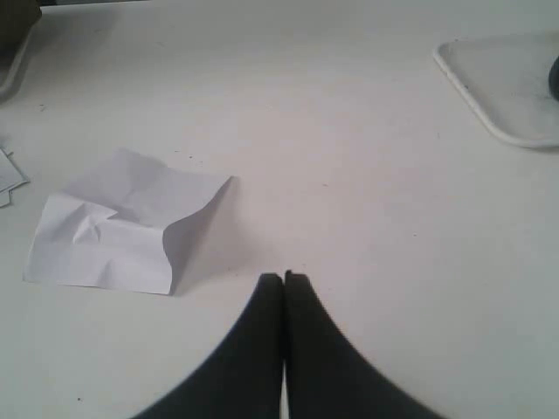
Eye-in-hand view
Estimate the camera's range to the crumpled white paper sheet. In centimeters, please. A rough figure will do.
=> 29
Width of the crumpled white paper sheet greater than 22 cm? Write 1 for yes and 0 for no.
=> 0
